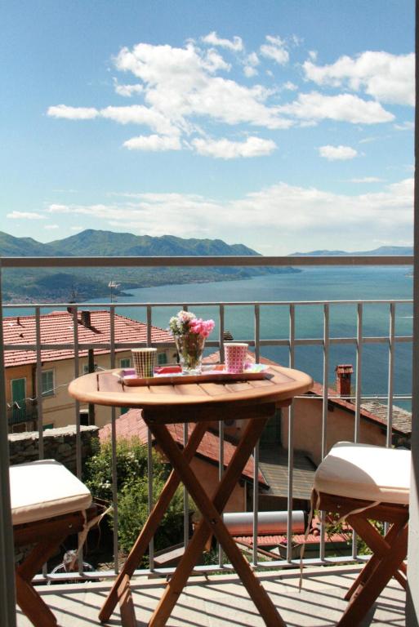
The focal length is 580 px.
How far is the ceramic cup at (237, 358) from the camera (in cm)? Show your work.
Edges: (235, 342), (235, 374)
True size ≈ 11.1 cm
Size in pixels = 374 − 342 = 32 px
Distance = focal length × true size ÷ size in pixels = 580 × 11.1 ÷ 32 = 201.2 cm
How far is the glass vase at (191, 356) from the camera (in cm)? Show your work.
Edges: (189, 333), (189, 373)
True size ≈ 14.1 cm
Size in pixels = 373 − 333 = 40 px
Distance = focal length × true size ÷ size in pixels = 580 × 14.1 ÷ 40 = 204.4 cm
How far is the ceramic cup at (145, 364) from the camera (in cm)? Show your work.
Edges: (144, 347), (144, 378)
True size ≈ 10.5 cm
Size in pixels = 378 − 347 = 31 px
Distance = focal length × true size ÷ size in pixels = 580 × 10.5 ÷ 31 = 196.5 cm
